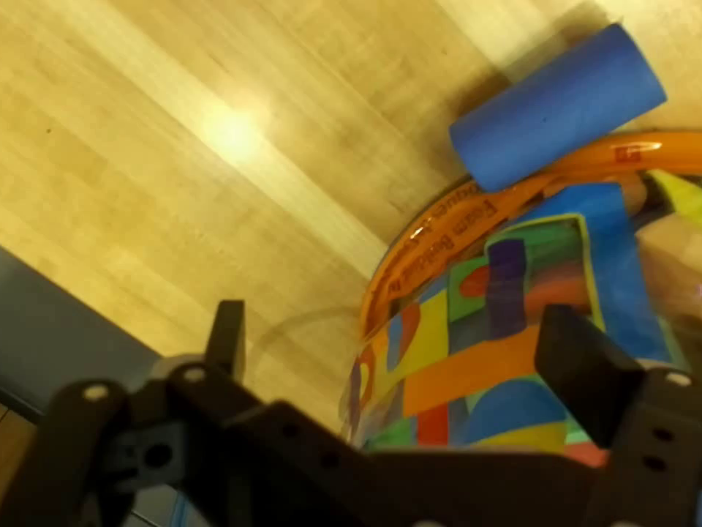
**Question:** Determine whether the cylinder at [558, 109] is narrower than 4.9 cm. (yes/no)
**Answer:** Yes

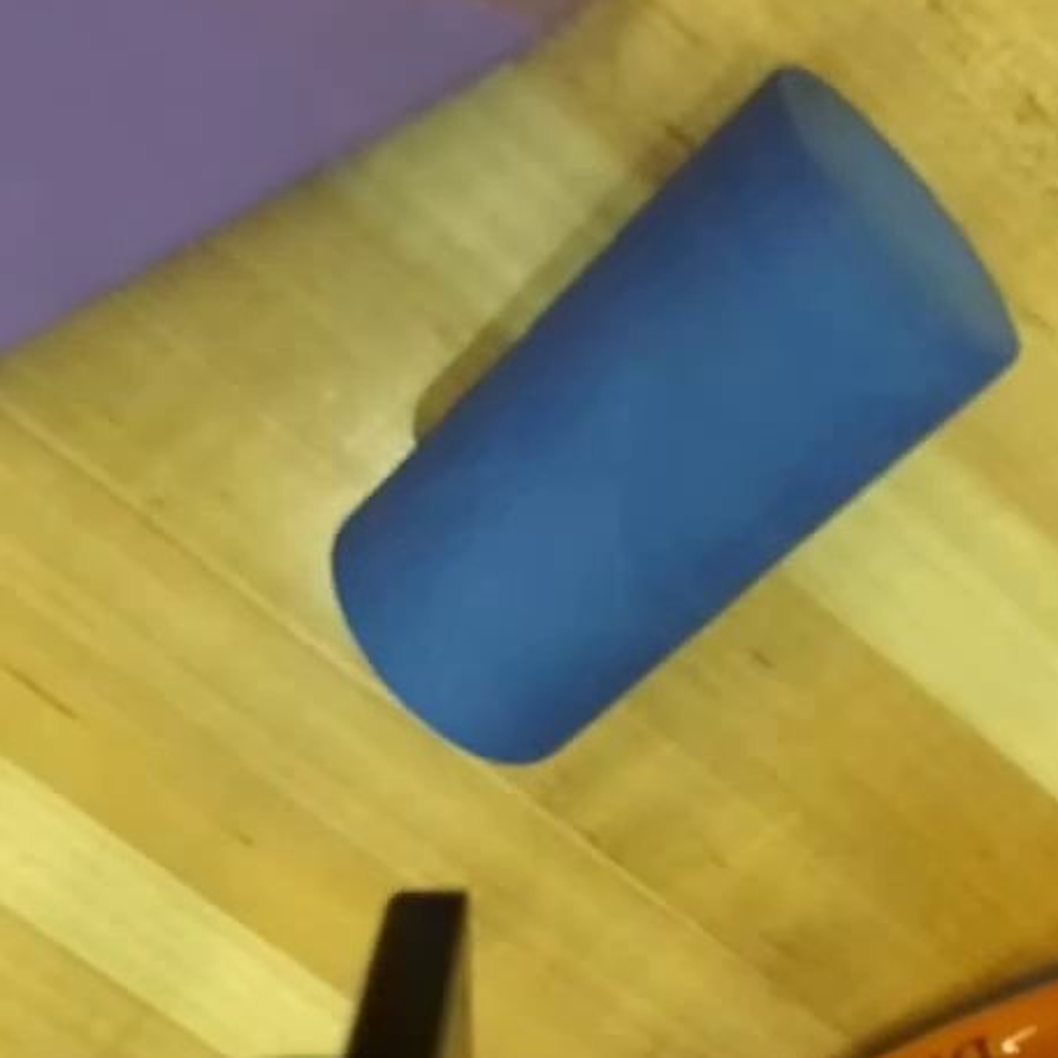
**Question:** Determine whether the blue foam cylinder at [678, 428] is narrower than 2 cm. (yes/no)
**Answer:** No

